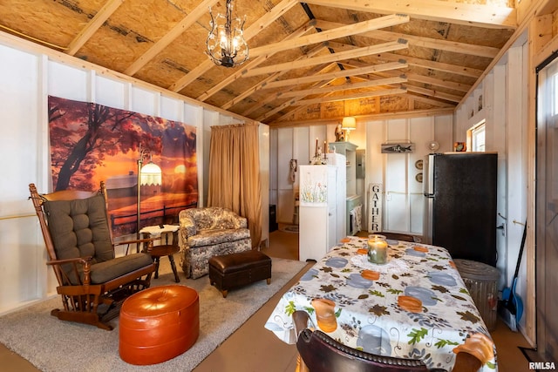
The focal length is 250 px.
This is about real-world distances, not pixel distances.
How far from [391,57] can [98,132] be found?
4.63 m

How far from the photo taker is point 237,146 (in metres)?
4.67

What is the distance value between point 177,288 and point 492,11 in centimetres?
391

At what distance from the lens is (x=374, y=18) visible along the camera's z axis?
3.27 m

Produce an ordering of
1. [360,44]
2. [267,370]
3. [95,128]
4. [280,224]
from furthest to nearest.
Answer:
[280,224]
[360,44]
[95,128]
[267,370]

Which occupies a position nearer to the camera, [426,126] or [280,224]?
[426,126]

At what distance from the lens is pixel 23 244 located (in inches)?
107

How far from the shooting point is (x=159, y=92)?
420 centimetres

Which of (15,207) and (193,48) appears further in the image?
(193,48)

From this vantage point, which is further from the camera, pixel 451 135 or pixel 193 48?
pixel 451 135

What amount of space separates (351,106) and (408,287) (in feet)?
19.8

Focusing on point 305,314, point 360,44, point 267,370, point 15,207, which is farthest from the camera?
point 360,44

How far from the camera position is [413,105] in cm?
591

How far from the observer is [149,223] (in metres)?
3.97

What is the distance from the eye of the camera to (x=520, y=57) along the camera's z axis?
2467 mm

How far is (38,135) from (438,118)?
23.3 feet

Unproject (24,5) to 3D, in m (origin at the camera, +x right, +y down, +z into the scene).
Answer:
(-2.51, -1.79, 2.47)

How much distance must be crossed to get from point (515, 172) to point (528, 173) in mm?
439

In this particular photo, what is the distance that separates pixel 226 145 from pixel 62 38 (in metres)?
2.59

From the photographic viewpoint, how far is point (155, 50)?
3.40 metres

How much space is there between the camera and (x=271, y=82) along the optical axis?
5.22m

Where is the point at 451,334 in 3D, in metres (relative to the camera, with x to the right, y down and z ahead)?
(0.63, 0.55, 0.92)

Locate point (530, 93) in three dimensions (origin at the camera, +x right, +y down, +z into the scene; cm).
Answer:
(208, -77, 207)
